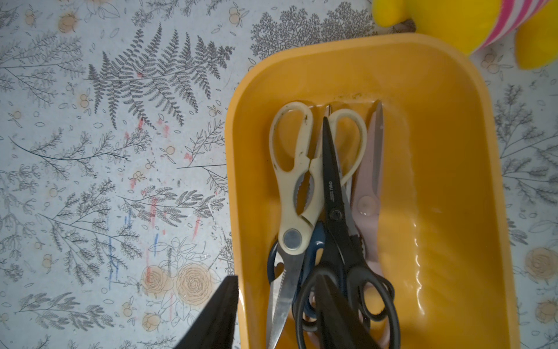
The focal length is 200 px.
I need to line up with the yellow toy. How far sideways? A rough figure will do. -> 122 mm to the right.
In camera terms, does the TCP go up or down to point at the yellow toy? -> Up.
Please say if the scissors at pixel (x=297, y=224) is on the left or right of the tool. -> Right.
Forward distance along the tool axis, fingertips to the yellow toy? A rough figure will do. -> Roughly 90 mm.
